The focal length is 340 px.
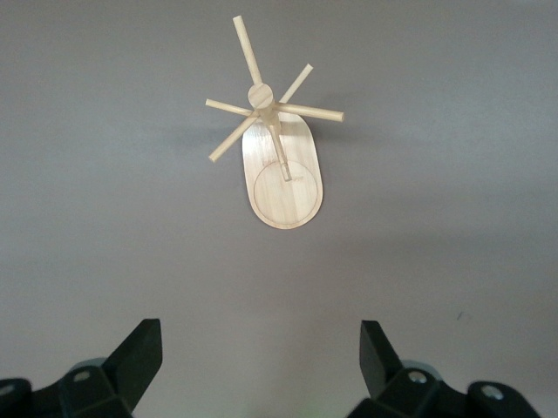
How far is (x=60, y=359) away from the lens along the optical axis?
0.696 meters

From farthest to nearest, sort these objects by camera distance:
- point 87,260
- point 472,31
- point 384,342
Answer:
point 87,260 → point 472,31 → point 384,342

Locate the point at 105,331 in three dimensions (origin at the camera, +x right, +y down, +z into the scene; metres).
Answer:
(-0.359, 0.243, 0.685)

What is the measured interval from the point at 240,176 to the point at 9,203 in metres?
0.455

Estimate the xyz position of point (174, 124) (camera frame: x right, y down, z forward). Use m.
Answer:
(-0.198, -0.163, 0.623)

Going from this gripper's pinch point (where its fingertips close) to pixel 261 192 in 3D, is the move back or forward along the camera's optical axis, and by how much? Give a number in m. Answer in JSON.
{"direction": "forward", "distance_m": 0.464}

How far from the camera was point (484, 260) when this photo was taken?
25.40 inches

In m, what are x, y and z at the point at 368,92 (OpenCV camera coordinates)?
(0.156, -0.217, 0.607)

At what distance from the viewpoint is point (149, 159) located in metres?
0.633

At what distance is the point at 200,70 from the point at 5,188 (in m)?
0.441

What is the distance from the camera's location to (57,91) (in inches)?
24.35

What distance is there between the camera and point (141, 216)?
0.649 m

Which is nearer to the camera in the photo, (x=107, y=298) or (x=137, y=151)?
(x=137, y=151)

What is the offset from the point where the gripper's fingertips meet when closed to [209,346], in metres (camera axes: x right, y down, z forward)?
(-0.136, 0.209, 0.520)

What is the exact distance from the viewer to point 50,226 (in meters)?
0.656

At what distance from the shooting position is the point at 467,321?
664 millimetres

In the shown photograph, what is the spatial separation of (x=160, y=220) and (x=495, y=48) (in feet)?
2.247

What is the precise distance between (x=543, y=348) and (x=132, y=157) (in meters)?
0.887

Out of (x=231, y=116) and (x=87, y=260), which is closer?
(x=231, y=116)

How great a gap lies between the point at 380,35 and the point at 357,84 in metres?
0.093

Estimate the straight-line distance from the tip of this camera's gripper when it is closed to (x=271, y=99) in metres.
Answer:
0.250

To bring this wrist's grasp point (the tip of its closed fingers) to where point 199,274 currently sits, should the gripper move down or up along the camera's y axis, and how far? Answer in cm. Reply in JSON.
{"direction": "down", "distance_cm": 6.0}

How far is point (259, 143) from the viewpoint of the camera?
61.4 cm

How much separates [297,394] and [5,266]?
25.32 inches

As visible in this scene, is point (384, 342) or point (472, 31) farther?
point (472, 31)

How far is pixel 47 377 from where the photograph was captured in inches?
27.68

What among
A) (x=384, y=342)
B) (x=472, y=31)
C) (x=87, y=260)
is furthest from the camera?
(x=87, y=260)
